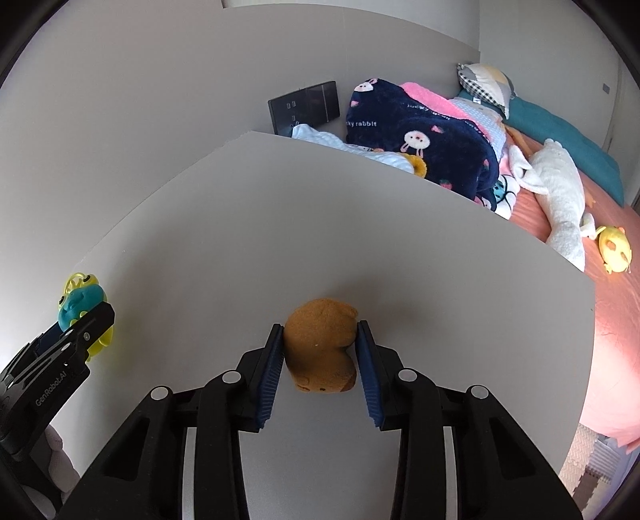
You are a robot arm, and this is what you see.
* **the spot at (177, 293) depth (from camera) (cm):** 16.4
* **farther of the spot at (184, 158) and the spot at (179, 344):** spot at (184, 158)
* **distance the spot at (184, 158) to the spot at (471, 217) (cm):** 34.7
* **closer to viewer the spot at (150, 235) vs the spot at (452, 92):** spot at (150, 235)
